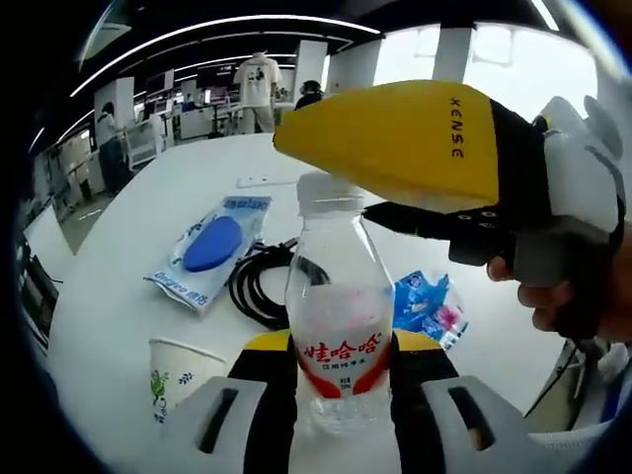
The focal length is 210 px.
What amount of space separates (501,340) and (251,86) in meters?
2.85

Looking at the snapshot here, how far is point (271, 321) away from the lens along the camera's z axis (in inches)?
7.63

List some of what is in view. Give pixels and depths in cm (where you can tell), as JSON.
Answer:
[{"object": "white table", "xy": [118, 266]}, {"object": "person", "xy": [258, 89], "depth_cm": 185.9}]

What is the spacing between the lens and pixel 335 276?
0.09 meters

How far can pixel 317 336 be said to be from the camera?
87 millimetres

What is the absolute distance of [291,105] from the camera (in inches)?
100.61

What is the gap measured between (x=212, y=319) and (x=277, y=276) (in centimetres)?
9.6

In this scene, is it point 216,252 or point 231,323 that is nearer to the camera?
point 231,323

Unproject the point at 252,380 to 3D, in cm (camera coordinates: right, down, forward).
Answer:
(-3.2, 5.2, 6.2)

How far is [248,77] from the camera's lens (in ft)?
5.61

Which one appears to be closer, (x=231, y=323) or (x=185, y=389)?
(x=185, y=389)

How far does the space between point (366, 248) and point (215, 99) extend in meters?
3.58

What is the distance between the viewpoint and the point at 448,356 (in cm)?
18.5

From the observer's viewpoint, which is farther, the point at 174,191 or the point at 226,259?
the point at 174,191

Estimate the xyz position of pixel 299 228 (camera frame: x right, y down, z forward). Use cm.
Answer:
(-5.8, -2.3, 32.5)

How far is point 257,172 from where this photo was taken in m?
0.48

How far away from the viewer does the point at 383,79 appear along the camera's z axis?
3.09 metres

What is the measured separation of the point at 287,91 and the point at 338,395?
5.89 meters
